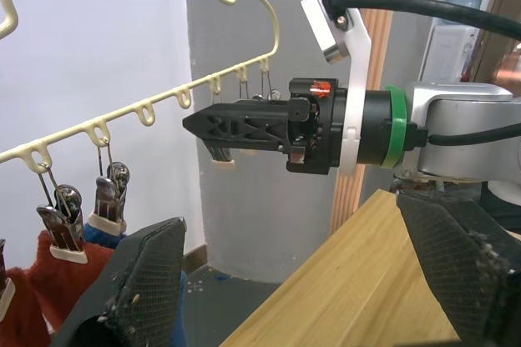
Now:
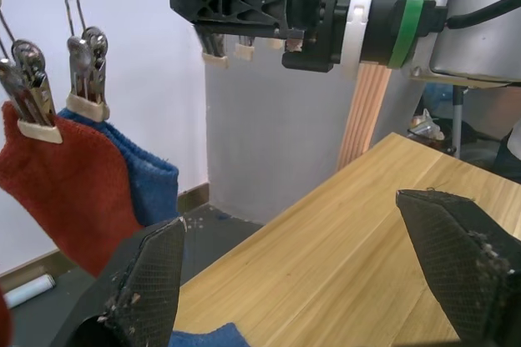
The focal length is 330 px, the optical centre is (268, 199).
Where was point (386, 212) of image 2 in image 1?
[383, 271]
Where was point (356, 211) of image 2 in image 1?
[354, 274]
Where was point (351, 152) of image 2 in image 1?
[342, 214]
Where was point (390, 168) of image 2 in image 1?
[381, 226]
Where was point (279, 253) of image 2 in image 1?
[285, 326]
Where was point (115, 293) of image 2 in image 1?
on the gripper
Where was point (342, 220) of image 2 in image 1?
[342, 285]
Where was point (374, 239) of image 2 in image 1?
[374, 302]
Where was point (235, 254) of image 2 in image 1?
[243, 332]
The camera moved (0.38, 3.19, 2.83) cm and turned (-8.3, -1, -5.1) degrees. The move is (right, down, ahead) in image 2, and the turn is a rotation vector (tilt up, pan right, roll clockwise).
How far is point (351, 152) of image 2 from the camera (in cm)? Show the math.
Match in image 1: (342, 214)
Lens distortion: small
Without the rotation = (342, 214) rotated by (8.3, 1, 5.1) degrees = (349, 173)
Shift in y = 173 - 152 = 21 px
Pixels from centre = 173 - 199 = -26 px
Depth = (focal length × move down - pixels from centre × move ahead) / shift = (330 × 3.19 - (-26) × 2.83) / 21 = (1052.7 - (-73.58)) / 21 = 1126.28 / 21 = 53.6 cm
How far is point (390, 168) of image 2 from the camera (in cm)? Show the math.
Match in image 1: (381, 226)
Lens distortion: small
Without the rotation = (381, 226) rotated by (8.3, 1, 5.1) degrees = (386, 188)
Shift in y = 188 - 168 = 20 px
Pixels from centre = 188 - 199 = -11 px
Depth = (focal length × move down - pixels from centre × move ahead) / shift = (330 × 3.19 - (-11) × 2.83) / 20 = (1052.7 - (-31.13)) / 20 = 1083.83 / 20 = 54.2 cm
